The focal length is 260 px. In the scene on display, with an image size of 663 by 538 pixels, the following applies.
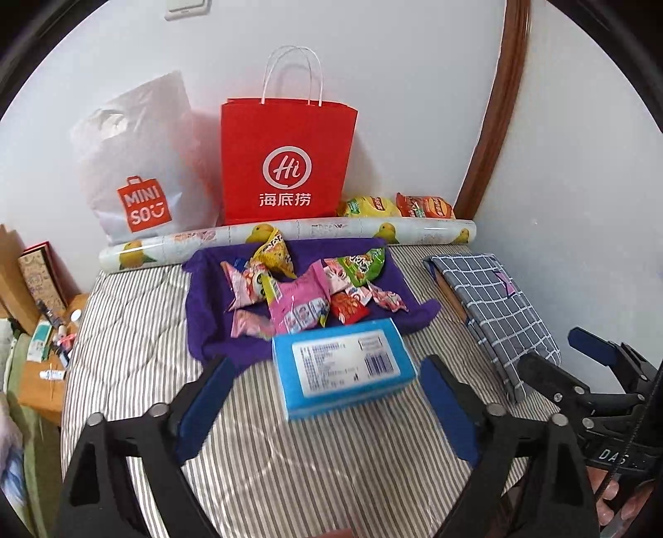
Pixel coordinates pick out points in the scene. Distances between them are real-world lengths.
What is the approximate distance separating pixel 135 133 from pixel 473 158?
83.4 cm

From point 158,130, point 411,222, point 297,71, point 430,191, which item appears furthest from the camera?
point 430,191

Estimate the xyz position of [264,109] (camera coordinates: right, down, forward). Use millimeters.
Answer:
(-96, -274, 313)

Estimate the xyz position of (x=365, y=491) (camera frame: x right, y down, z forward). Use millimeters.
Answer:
(43, 230, 217)

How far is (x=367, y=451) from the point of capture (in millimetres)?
253

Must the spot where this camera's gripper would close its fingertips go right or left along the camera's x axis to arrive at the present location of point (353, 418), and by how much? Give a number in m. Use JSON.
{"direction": "right", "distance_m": 0.033}

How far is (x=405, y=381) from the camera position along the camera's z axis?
276 millimetres

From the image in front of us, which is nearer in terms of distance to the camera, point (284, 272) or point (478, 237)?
point (284, 272)

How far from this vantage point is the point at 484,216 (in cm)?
67.3

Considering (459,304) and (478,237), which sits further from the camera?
(478,237)

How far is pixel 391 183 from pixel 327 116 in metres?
0.32

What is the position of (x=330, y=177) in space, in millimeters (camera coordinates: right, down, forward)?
(6, -203, 439)

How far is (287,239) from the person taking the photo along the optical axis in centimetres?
44.6

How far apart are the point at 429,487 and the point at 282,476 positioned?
0.583ft

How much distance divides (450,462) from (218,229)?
500mm

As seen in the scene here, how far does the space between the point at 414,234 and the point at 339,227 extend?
0.18 metres

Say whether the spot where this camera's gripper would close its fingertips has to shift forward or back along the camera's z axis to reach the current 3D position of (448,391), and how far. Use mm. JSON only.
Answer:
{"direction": "back", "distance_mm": 49}

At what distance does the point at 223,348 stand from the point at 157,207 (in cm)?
27.1

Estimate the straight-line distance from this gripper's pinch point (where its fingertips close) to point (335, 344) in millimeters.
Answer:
159

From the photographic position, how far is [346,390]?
25.1cm

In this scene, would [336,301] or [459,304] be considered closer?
[336,301]

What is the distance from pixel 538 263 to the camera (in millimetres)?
506

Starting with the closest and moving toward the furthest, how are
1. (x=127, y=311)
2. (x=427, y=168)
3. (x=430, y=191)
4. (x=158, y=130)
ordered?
(x=158, y=130), (x=127, y=311), (x=427, y=168), (x=430, y=191)

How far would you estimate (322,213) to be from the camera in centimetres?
49.2

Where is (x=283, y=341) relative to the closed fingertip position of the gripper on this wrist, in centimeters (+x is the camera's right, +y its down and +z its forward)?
(-4.8, 2.6, 14.8)

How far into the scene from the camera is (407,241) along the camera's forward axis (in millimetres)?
541

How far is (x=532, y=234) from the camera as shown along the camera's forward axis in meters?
0.51
